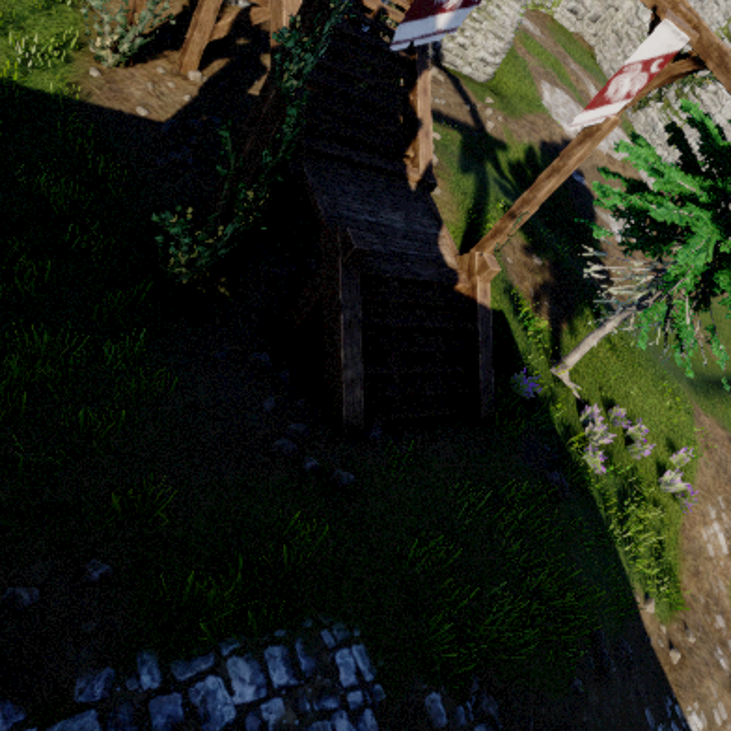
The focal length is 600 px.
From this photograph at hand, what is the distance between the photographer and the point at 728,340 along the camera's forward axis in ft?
77.8

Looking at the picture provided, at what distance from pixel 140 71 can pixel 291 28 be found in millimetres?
7676

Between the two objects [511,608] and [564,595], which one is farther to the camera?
[564,595]

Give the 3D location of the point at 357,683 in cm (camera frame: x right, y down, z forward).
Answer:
(-3, 305, 578)

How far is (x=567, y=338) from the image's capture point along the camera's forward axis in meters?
15.6

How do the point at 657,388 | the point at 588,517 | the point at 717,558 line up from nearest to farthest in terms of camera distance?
the point at 588,517
the point at 717,558
the point at 657,388

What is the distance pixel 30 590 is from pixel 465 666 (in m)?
4.30

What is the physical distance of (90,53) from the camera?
13341mm

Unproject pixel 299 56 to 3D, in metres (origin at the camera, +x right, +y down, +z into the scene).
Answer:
(-0.74, -3.80, 7.58)

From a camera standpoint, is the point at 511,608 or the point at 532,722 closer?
the point at 532,722

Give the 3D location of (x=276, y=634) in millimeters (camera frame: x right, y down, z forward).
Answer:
(-772, 2530, 5774)

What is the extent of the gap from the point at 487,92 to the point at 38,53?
1535cm

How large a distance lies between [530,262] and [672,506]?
7543mm

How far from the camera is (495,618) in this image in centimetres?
718

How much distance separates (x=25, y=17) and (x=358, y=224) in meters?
8.19

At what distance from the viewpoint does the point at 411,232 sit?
11.3 m

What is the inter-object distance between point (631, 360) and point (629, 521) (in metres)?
5.96

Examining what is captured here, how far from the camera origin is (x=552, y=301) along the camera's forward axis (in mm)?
16153

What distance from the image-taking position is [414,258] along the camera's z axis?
1084 centimetres

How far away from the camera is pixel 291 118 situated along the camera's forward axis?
27.3ft

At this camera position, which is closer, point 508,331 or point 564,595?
point 564,595

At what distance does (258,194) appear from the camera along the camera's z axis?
9257 millimetres

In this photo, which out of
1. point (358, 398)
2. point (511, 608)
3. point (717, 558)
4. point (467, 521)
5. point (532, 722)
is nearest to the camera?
point (532, 722)
